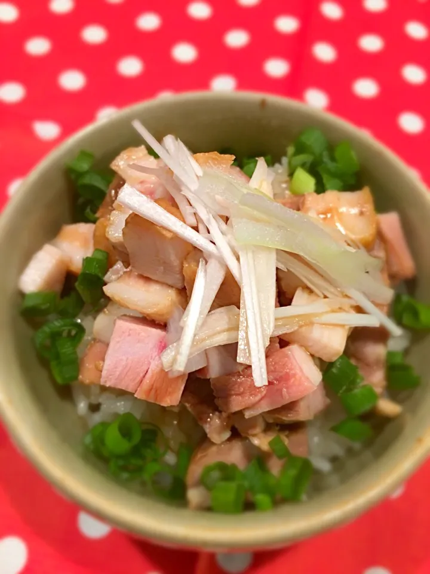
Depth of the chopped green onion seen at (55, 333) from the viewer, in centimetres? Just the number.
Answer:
22.4
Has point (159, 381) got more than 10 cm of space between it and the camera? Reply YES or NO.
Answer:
YES
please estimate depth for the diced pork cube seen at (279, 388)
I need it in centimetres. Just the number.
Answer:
20.4
